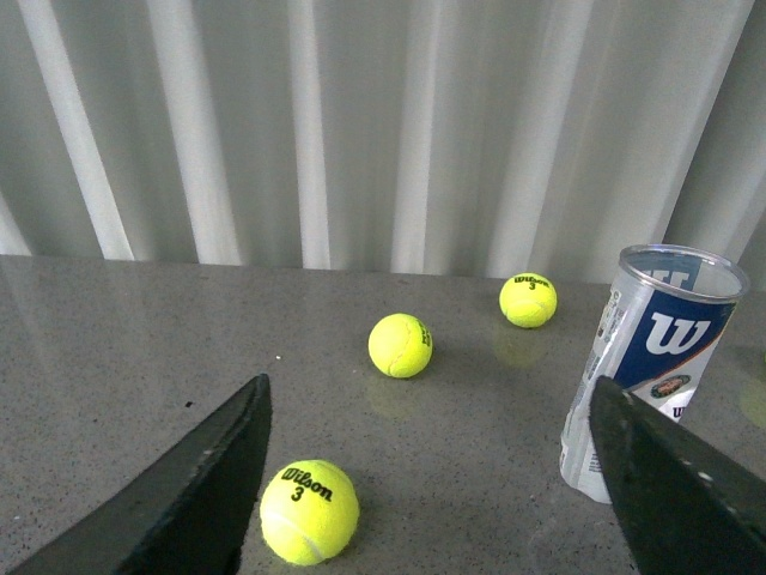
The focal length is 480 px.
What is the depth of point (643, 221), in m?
0.663
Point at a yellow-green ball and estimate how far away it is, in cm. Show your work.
Location: (309, 506)
Endpoints: (263, 527), (356, 496)
Size in pixels = sqrt((356 - 263)**2 + (527 - 496)**2) = 98 px
Actual size ~ 6.5 cm
Distance from the camera = focal length * actual size / size in pixels = 480 * 6.5 / 98 = 31.8 cm
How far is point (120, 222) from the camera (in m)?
0.658
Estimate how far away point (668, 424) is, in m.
0.083
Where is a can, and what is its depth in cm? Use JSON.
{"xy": [674, 294], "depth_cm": 28.2}
